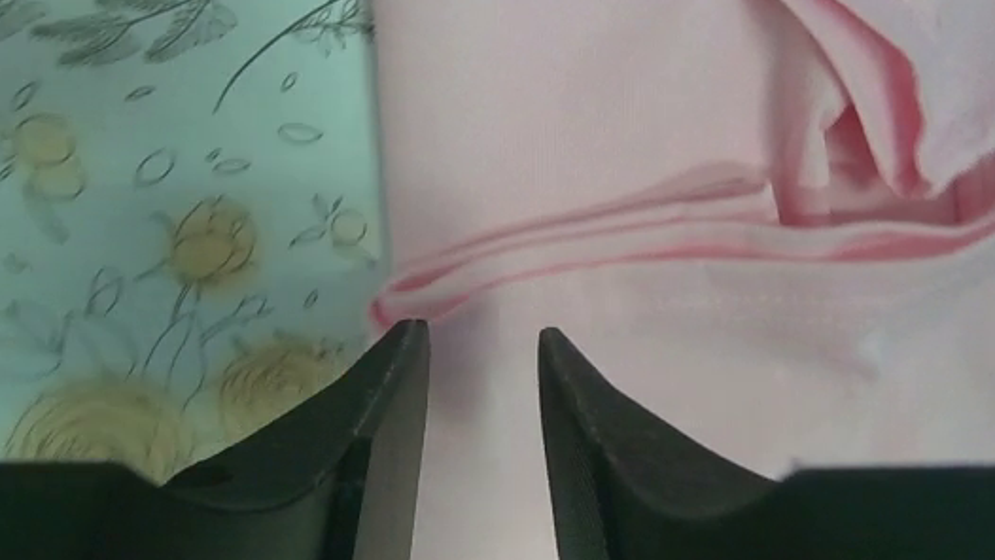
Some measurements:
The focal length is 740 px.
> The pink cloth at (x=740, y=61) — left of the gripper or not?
no
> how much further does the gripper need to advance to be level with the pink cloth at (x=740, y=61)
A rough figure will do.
approx. 7 centimeters
